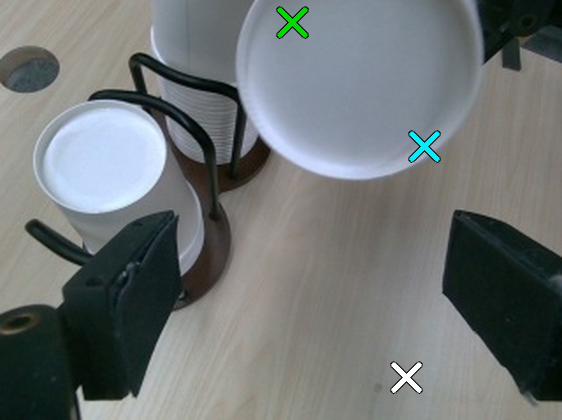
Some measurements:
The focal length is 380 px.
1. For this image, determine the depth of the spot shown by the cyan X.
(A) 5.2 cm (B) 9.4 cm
(B)
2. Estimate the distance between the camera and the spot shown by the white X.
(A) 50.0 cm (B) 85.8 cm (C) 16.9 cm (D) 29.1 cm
(D)
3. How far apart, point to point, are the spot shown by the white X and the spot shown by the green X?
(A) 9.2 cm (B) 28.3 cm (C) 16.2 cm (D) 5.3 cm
(B)
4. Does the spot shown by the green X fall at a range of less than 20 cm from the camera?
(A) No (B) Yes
(B)
